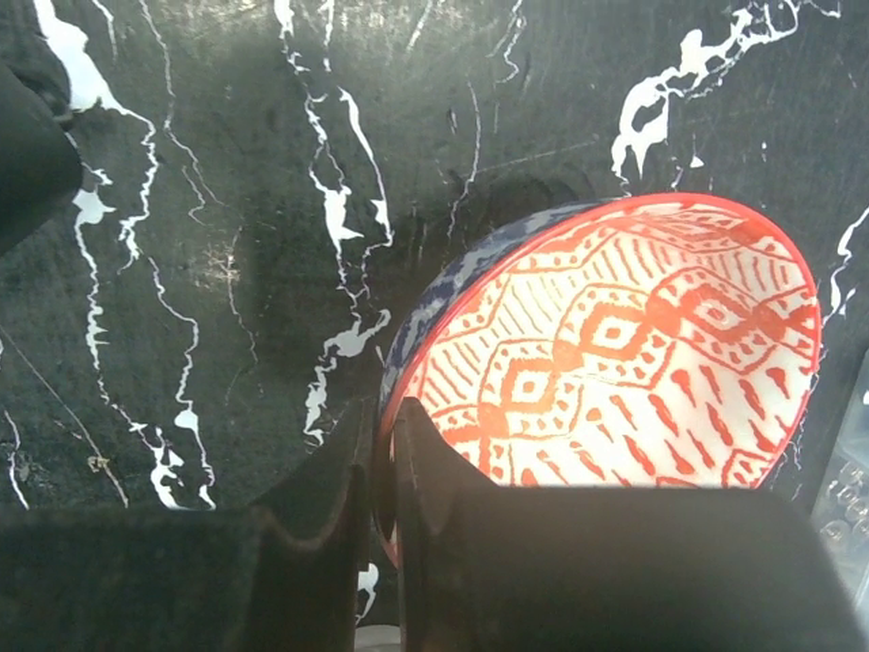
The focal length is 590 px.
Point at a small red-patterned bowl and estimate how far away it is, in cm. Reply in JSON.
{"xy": [602, 356], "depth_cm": 17.7}
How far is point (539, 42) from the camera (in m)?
0.156
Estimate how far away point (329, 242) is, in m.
0.169
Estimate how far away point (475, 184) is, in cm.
16.9
